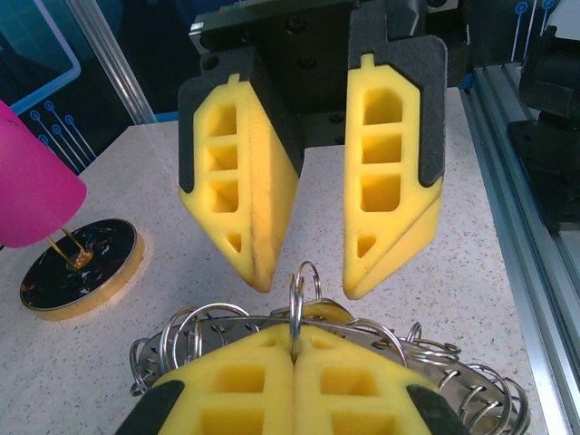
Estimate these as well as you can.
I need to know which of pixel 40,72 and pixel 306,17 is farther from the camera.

pixel 40,72

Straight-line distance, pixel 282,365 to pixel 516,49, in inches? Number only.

28.8

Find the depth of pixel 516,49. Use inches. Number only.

23.6

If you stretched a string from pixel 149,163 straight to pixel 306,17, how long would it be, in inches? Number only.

24.1

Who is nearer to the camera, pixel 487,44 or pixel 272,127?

pixel 272,127

